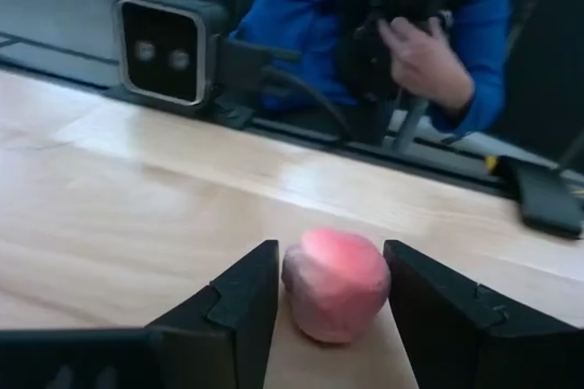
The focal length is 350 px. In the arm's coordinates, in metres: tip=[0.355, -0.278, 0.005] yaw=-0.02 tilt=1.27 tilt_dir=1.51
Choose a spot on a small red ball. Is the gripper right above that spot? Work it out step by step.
Small red ball: pixel (334, 283)
Going straight down, the gripper lands at: (334, 258)
Offset right in the image ≈ -0.003 m
Offset up in the image ≈ -0.018 m
Image right, in the arm's axes = (cos(yaw), sin(yaw)) = (cos(-0.02), sin(-0.02)) = (1.000, -0.020)
Image up, in the arm's axes = (-sin(yaw), cos(yaw)) = (0.020, 1.000)
Move = offset right × image right + offset up × image up = -0.003 × (1.000, -0.020) + (-0.018) × (0.020, 1.000) = (-0.003, -0.018) m
Target = tip + move = (0.355, -0.278) + (-0.003, -0.018) = (0.352, -0.296) m
Distance to move = √((-0.003)² + (-0.018)²) = 0.018 m
Lined up (within 0.02 m)? 0.018 < 0.02, so yes
